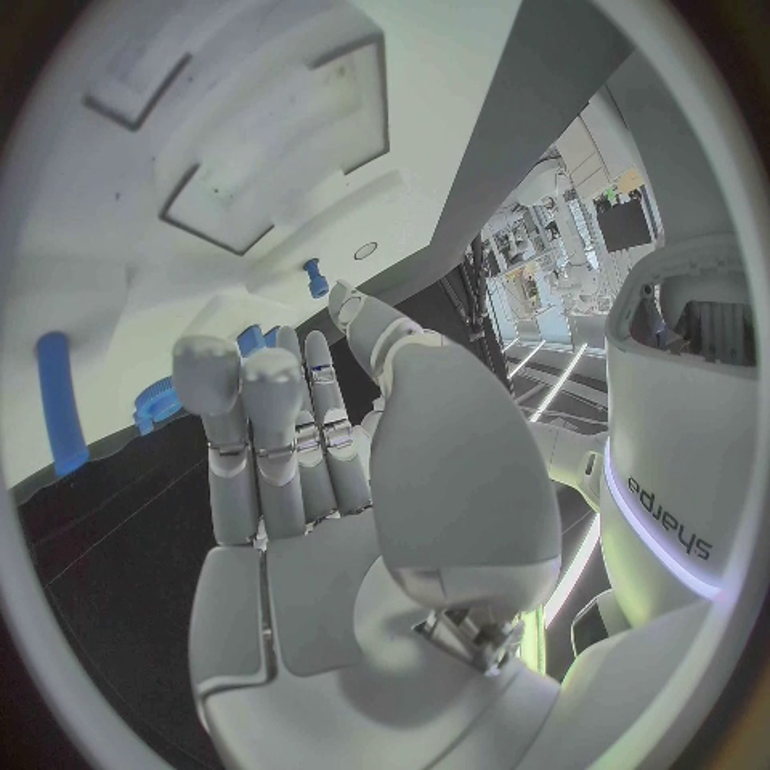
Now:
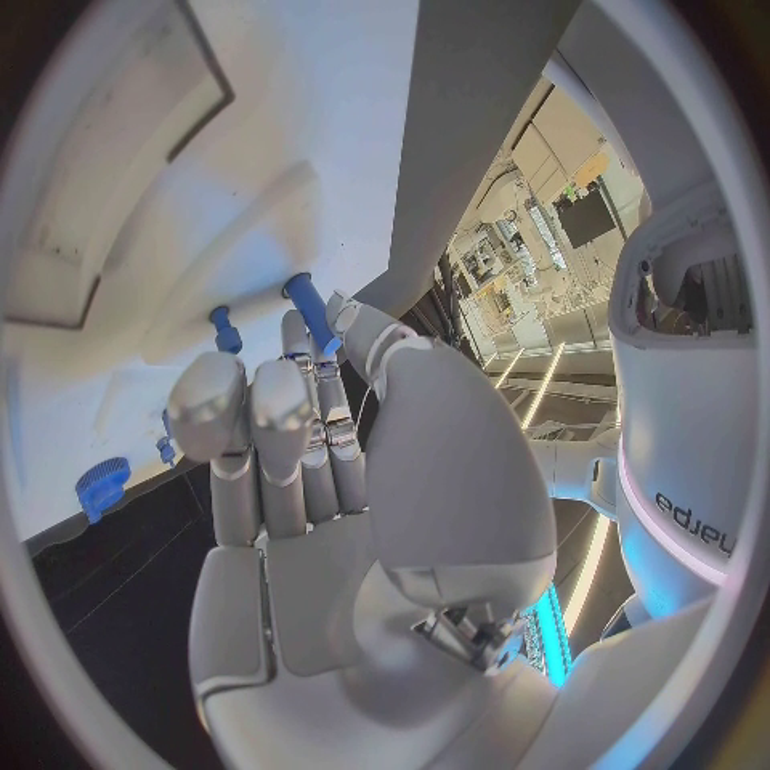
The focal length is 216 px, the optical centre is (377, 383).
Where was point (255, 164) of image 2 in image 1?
[369, 171]
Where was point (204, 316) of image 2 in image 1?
[301, 265]
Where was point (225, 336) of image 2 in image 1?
[316, 282]
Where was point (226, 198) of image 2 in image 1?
[346, 189]
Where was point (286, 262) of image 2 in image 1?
[364, 234]
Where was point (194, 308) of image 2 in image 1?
[296, 258]
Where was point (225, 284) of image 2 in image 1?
[323, 244]
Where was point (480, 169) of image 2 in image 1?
[519, 176]
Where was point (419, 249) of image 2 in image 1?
[458, 231]
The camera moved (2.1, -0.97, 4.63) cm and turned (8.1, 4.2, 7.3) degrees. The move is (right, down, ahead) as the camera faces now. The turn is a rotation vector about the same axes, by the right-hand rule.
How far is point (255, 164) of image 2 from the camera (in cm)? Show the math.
Match in image 1: (369, 171)
Lens distortion: too large to triangulate
Depth by eye ≈ 5.3 cm
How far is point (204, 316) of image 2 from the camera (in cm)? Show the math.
Match in image 1: (301, 265)
Lens distortion: too large to triangulate
Depth by eye ≈ 8.8 cm
